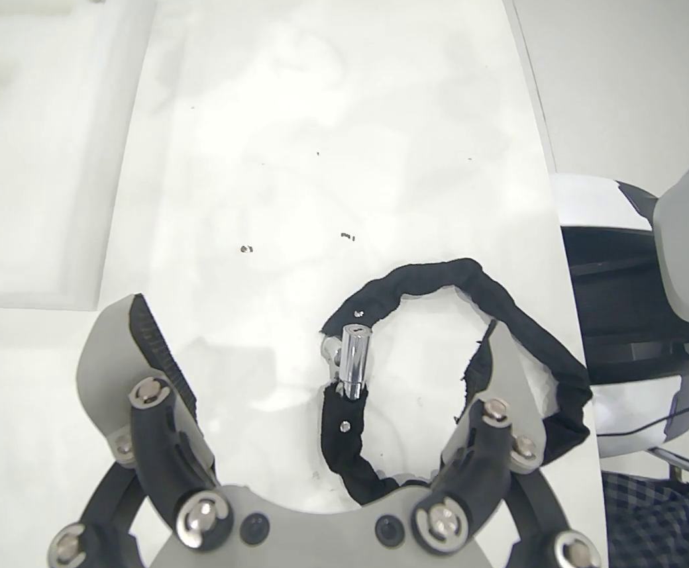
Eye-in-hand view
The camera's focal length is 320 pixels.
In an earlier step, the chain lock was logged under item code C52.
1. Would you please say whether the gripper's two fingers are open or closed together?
They are open.
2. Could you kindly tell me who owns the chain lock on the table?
I'm sorry, but the photo can't show who owns it.
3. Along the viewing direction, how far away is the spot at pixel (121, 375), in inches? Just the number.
3.0
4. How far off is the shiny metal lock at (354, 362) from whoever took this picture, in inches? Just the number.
7.8
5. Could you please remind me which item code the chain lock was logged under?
Item code C52
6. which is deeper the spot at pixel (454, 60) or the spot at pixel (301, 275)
spot at pixel (454, 60)
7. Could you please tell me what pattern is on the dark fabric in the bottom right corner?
It has a checked pattern.
